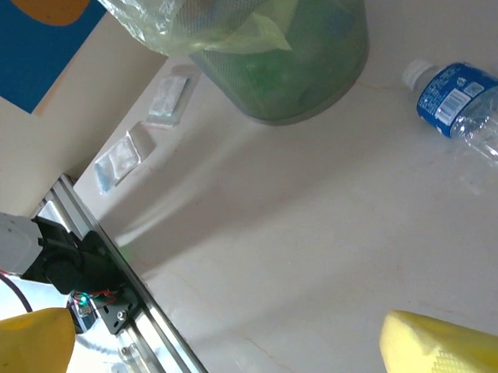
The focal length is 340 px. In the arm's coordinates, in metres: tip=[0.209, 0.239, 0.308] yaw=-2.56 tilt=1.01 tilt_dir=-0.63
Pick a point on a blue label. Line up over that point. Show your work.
Blue label: at (459, 85)
Going straight down, the gripper lands at: (375, 353)
Gap right in the image ≈ 0.124 m
Gap up in the image ≈ 0.229 m
Image right, in the arm's axes = (cos(yaw), sin(yaw)) = (cos(-2.56), sin(-2.56)) = (-0.836, -0.549)
Image up, in the arm's axes = (-sin(yaw), cos(yaw)) = (0.549, -0.836)
Move = gap right × image right + gap up × image up = 0.124 × (-0.836, -0.549) + 0.229 × (0.549, -0.836) = (0.022, -0.260) m
New position = tip + move = (0.209, 0.239) + (0.022, -0.260) = (0.231, -0.021) m
Distance to move = √(0.022² + (-0.260)²) = 0.261 m
Lined up already (within 0.02 m)? 0.261 ≥ 0.02, so no
